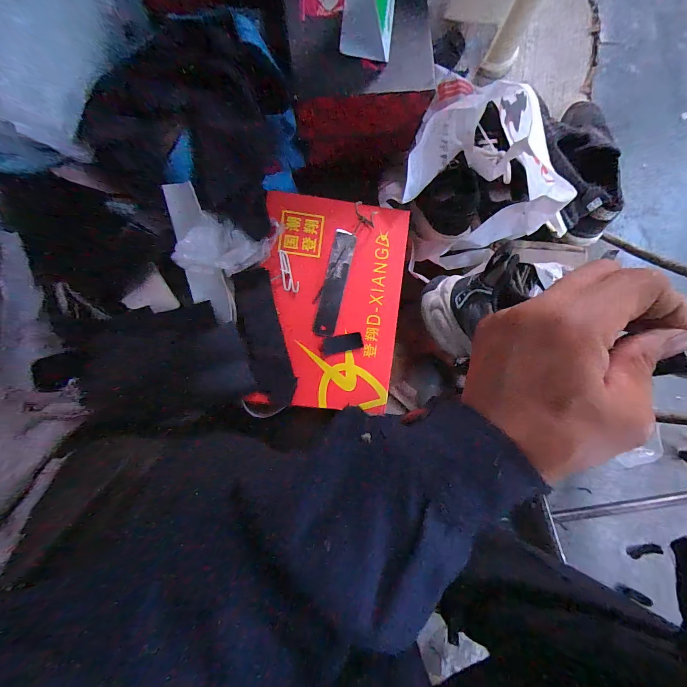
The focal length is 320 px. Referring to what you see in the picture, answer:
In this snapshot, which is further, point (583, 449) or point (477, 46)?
point (477, 46)

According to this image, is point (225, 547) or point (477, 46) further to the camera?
point (477, 46)

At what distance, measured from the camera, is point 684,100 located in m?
0.64

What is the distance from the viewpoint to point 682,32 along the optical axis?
2.055 feet

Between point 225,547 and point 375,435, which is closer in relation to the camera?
point 225,547

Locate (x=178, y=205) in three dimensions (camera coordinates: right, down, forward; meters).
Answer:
(-0.205, -0.172, 0.399)

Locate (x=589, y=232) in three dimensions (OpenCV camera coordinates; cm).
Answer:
(42.3, -19.1, 55.4)

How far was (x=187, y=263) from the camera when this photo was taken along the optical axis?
396 mm

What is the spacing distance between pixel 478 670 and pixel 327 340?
1.411 feet

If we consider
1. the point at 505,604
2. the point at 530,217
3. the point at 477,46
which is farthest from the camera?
the point at 477,46

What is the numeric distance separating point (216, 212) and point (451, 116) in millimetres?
352

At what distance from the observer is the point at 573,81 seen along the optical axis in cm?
60.5

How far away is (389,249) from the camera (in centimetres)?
48.7

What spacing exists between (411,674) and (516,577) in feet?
0.55

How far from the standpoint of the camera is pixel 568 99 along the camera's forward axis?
60.7 cm

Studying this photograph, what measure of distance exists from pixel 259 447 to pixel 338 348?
0.19m

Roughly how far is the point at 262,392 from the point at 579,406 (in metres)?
0.41

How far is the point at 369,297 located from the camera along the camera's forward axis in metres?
0.48

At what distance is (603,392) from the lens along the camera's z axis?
0.15 meters

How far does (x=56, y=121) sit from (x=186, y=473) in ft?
1.34

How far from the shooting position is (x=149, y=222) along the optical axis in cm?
45.4

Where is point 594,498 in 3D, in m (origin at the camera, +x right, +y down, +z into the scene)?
(0.477, 0.295, 0.612)

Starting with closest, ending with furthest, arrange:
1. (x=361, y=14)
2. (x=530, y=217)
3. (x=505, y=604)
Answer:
(x=361, y=14) → (x=505, y=604) → (x=530, y=217)
